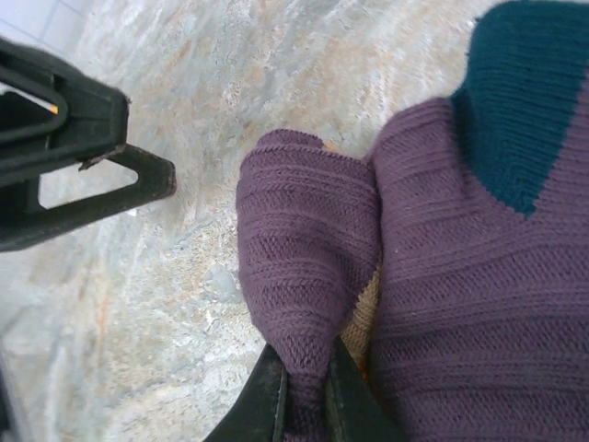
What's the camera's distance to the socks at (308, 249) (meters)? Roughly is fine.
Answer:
around 0.09 m
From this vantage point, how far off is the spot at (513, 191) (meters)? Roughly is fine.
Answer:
around 0.08 m
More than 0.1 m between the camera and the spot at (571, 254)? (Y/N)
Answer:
N
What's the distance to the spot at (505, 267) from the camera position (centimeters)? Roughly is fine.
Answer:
around 8 cm
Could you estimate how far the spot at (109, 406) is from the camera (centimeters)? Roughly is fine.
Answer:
around 19 cm
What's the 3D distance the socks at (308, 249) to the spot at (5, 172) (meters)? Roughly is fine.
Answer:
around 0.07 m
